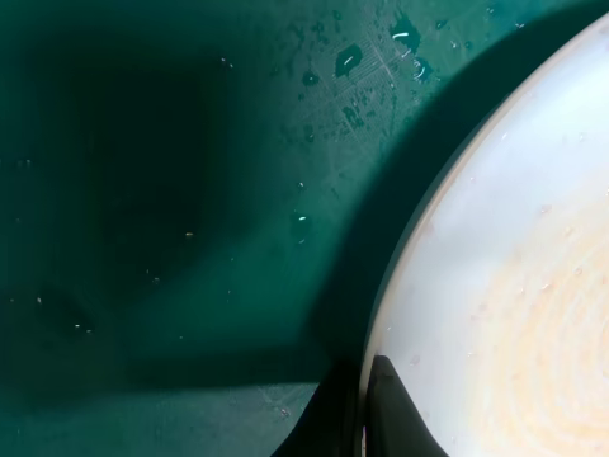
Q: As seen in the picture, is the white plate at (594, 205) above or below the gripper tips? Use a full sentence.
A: In the picture, the white plate at (594, 205) is above the gripper tips.
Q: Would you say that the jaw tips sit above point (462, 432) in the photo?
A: Yes.
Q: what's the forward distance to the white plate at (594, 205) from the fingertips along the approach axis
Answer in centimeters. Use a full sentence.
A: The approach depth from the fingertips to the white plate at (594, 205) is about 2.4 centimeters.
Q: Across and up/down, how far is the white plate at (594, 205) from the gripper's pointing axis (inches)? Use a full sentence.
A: Aligning the claw with the white plate at (594, 205) in gripper coordinates takes 2.3 inches right and 1.3 inches up.
